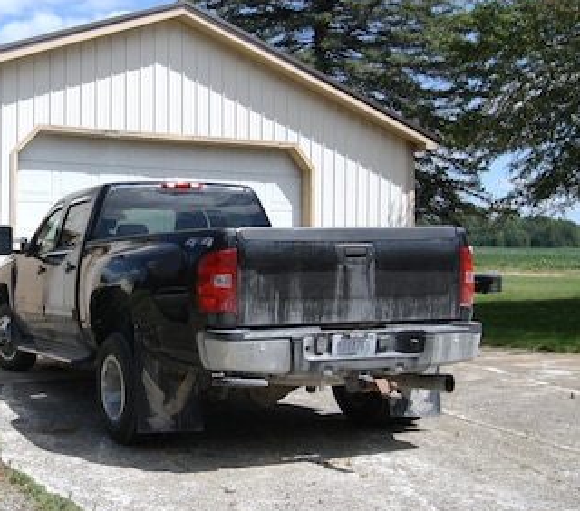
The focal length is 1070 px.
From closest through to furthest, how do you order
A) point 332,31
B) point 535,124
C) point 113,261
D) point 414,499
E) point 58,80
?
point 414,499 < point 113,261 < point 58,80 < point 535,124 < point 332,31

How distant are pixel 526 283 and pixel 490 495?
33967 millimetres

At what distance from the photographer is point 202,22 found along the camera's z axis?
46.8 feet

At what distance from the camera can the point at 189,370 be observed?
6999 millimetres

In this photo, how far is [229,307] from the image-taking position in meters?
6.65

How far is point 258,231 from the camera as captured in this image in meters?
6.74

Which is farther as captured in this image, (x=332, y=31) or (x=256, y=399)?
(x=332, y=31)

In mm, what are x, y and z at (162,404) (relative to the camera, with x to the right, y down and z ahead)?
(-874, 1021, 7302)

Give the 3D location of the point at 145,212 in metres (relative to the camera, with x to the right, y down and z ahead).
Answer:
(-1.24, -0.37, 9.13)

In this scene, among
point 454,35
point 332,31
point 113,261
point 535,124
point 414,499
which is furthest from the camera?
point 332,31

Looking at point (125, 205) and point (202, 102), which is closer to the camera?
point (125, 205)

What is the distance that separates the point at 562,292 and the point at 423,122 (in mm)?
6308

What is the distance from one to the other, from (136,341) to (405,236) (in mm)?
1989

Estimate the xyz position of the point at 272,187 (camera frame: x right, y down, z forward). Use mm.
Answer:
(-244, -961, 15042)

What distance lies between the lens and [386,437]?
324 inches

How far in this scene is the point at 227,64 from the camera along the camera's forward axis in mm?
14673

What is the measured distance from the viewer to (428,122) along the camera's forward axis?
29643 mm

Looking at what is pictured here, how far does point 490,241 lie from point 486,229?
44.8 m

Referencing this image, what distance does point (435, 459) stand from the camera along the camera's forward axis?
7.49 metres

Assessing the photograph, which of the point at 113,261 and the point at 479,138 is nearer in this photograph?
the point at 113,261

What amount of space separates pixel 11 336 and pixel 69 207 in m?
1.93

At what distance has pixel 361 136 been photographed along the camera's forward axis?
51.3 feet

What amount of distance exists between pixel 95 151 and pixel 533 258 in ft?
217
